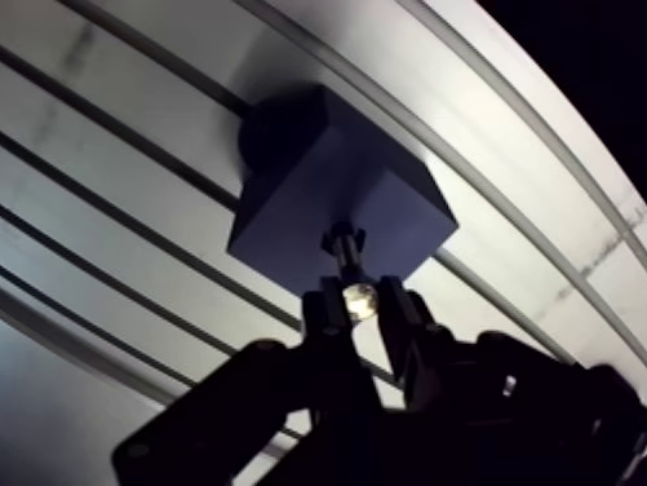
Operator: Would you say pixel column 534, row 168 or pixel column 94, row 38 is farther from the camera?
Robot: pixel column 534, row 168
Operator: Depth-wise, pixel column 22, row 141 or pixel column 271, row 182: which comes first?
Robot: pixel column 271, row 182
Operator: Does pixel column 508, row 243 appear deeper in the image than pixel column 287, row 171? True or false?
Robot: True.
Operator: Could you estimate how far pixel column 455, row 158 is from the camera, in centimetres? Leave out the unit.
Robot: 27.8
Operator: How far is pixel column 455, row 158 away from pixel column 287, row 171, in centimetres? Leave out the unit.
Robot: 12.0
